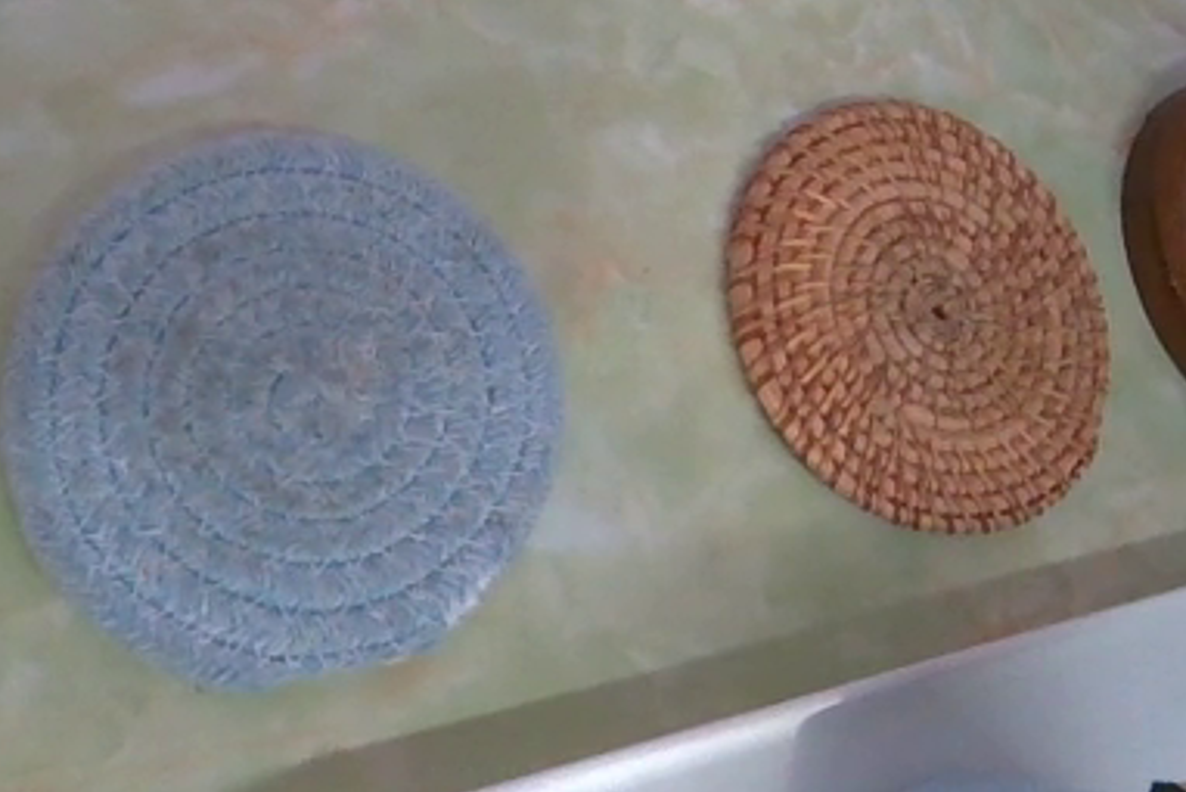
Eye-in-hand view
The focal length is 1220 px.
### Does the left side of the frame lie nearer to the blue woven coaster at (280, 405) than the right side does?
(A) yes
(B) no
(A) yes

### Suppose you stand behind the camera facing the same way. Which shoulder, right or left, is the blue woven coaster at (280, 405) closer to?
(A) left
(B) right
(A) left

